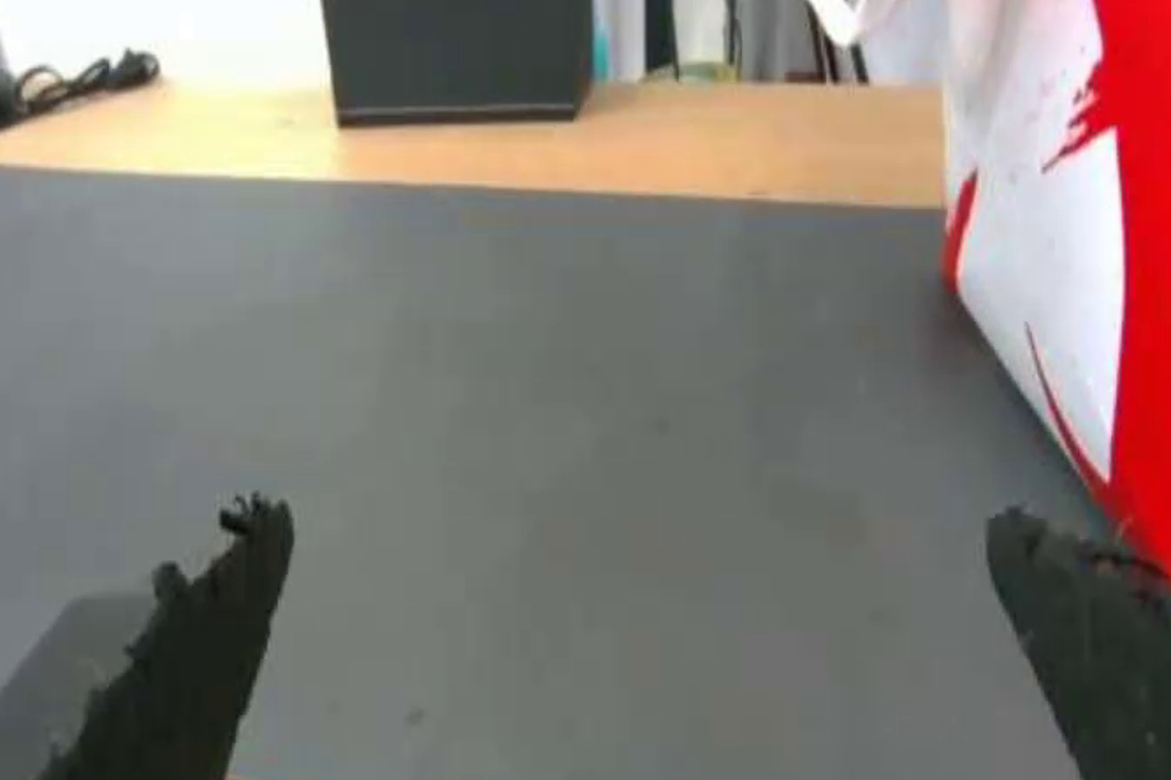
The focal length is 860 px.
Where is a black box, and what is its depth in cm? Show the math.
Location: (470, 25)
Endpoints: (328, 36), (592, 23)
Apparent span = √((592 - 328)² + (36 - 23)²) = 264 px
Physical span ≈ 21.0 cm
Depth = focal length · physical span / apparent span = 860 · 21.0 / 264 = 68.4 cm
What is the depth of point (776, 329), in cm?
41.1
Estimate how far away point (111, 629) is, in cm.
9.9
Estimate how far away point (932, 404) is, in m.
0.354
